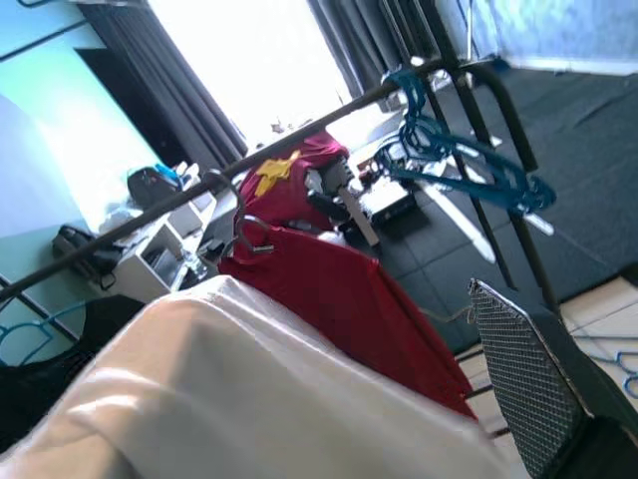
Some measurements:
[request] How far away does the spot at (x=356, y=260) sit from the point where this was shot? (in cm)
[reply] 49.2cm.
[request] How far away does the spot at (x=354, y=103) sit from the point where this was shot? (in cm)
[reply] 53.4cm.
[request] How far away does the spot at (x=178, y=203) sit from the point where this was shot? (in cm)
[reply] 52.3cm.
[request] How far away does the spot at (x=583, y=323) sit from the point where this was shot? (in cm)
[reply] 103.6cm.
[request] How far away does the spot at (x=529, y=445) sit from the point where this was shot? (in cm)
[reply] 8.2cm.
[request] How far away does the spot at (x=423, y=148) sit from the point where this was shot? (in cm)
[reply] 53.3cm.
